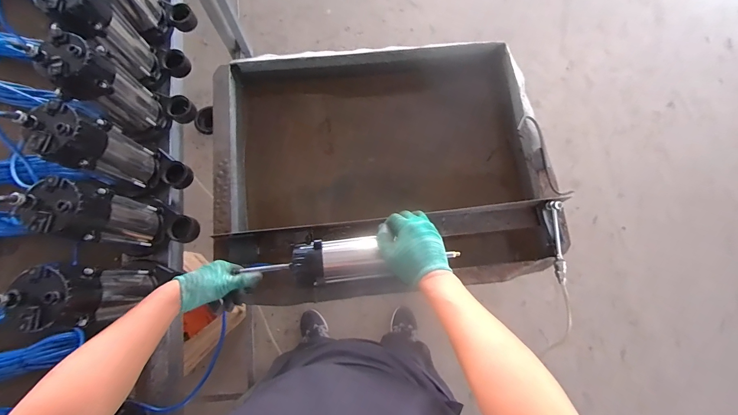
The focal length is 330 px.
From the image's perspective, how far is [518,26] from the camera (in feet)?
6.45

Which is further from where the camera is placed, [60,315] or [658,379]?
[658,379]

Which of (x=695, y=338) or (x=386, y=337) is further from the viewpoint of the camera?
(x=695, y=338)

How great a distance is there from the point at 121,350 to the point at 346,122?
29.24 inches

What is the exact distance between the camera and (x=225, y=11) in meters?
1.37

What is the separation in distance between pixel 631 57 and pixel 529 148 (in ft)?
5.57

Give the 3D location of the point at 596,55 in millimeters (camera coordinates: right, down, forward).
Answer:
(1298, -868, 1910)

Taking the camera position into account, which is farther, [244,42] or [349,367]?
[244,42]

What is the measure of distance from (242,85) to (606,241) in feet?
5.66

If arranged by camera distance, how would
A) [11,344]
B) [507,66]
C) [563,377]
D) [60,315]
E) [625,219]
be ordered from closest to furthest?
1. [60,315]
2. [11,344]
3. [507,66]
4. [563,377]
5. [625,219]

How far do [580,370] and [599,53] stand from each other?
1.71 meters

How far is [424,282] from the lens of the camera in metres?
0.50

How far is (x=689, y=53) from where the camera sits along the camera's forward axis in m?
1.88

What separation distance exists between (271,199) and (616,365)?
1.62 meters

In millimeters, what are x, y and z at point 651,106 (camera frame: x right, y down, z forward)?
(1459, -519, 1728)

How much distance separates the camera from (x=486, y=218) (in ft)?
2.41

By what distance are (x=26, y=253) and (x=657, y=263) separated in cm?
234.2

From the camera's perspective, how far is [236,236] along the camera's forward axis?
689 mm

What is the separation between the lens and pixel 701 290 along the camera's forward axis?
1.58 metres

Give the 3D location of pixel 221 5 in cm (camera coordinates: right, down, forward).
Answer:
(-60.6, -82.5, 133.8)

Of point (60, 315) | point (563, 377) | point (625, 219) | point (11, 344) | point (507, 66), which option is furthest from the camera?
point (625, 219)

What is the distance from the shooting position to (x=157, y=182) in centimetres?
71.2

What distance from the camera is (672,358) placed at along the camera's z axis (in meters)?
1.52
